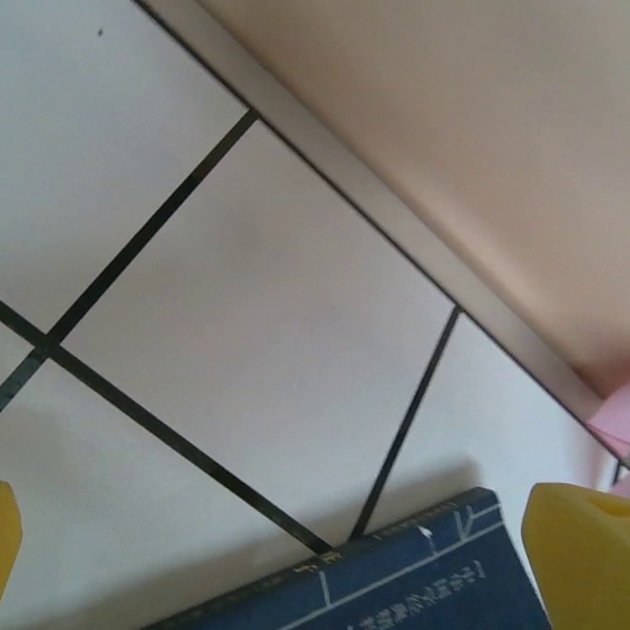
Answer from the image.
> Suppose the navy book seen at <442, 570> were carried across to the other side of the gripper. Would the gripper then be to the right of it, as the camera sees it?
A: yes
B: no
A: yes
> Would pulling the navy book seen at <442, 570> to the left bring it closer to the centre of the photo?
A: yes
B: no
A: yes
